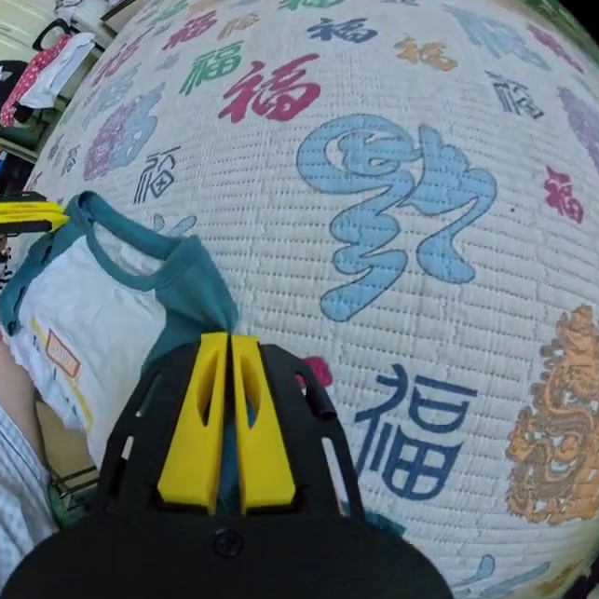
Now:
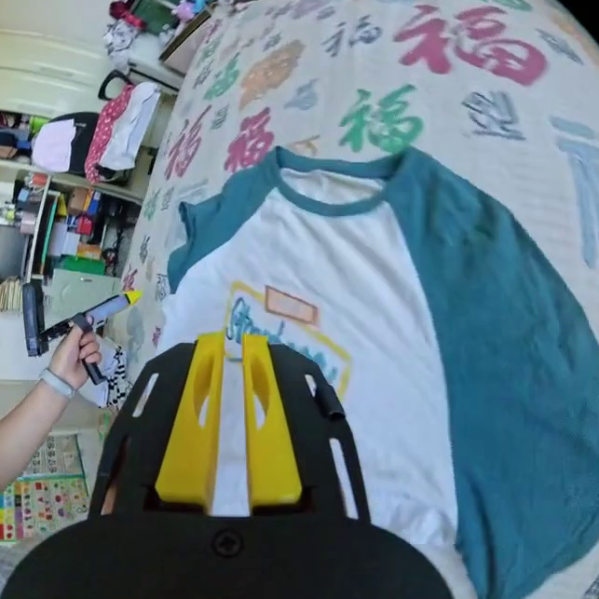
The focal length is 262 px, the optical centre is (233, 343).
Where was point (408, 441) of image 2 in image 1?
[385, 134]
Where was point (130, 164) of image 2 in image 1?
[49, 103]
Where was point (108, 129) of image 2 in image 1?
[33, 77]
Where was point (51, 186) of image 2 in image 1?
out of view
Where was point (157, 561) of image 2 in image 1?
on the gripper
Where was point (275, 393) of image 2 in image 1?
moved
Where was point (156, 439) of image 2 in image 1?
on the gripper
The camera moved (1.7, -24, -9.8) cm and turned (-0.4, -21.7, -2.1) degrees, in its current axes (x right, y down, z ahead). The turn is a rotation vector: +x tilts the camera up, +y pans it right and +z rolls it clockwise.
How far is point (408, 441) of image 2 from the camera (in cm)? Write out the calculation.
Match in image 1: (385, 134)
Lens distortion: too large to triangulate
Depth ≈ 18.6 cm
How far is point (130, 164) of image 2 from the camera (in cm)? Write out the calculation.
Match in image 1: (49, 103)
Lens distortion: too large to triangulate
Depth ≈ 101.0 cm
